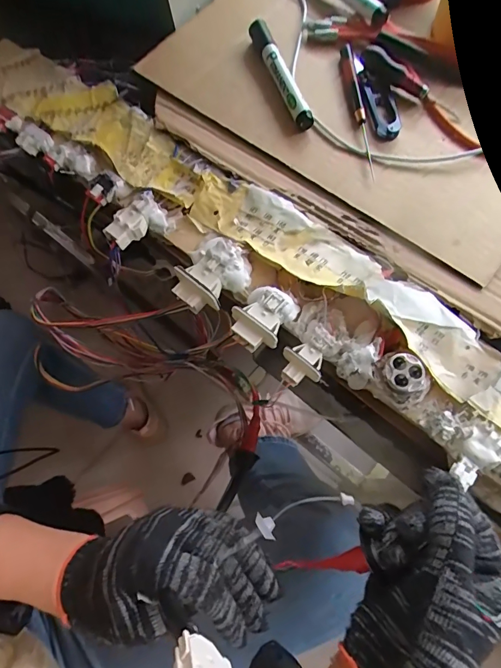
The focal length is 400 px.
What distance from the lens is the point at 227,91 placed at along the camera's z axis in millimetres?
383

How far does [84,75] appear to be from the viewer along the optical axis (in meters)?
0.427

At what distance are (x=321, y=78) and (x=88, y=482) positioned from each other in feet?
3.413

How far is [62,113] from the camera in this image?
39.4cm

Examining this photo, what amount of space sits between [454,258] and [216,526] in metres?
0.274

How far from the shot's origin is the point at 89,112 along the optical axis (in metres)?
0.405

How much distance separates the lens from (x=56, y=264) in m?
1.509

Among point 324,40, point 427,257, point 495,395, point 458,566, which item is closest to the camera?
point 458,566

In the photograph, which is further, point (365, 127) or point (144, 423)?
point (144, 423)

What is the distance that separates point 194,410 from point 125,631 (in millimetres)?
820

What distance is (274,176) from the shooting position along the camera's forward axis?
0.351 m

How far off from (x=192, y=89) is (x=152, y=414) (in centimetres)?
82.8

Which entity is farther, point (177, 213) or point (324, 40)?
point (324, 40)

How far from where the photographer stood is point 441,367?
285 millimetres

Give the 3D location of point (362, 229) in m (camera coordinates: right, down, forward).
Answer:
(0.094, -0.088, 0.334)

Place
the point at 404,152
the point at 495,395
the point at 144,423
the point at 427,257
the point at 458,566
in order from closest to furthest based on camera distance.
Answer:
the point at 458,566, the point at 495,395, the point at 427,257, the point at 404,152, the point at 144,423

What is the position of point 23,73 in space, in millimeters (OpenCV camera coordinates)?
(-261, -299, 458)

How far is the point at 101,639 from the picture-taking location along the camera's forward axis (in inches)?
10.09

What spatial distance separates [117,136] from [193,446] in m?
0.840

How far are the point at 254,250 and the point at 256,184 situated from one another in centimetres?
6.8

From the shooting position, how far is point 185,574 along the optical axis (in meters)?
0.240

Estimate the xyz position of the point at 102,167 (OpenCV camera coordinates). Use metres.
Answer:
(-0.137, -0.154, 0.367)

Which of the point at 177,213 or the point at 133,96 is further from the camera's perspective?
the point at 133,96
